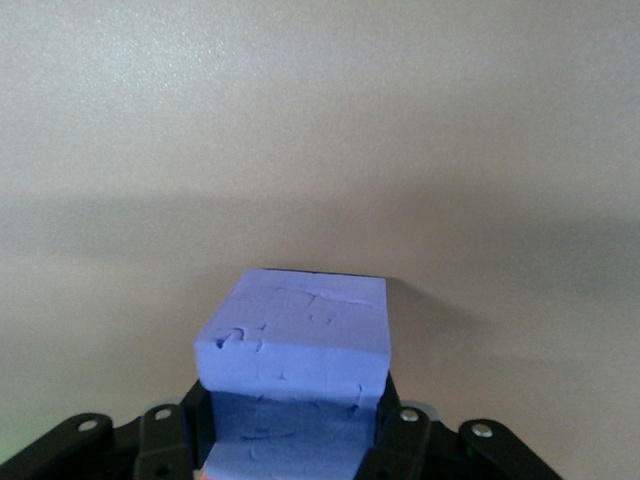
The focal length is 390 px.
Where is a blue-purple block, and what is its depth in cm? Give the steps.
Location: (294, 349)
Edge pixels: (199, 374), (386, 374)
Size in the image = 386 - 199 = 187 px
Real size: about 6.0 cm
Depth = focal length * real size / size in the image = 390 * 6.0 / 187 = 12.5 cm
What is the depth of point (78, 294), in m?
0.195
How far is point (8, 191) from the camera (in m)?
0.185
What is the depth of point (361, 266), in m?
0.176
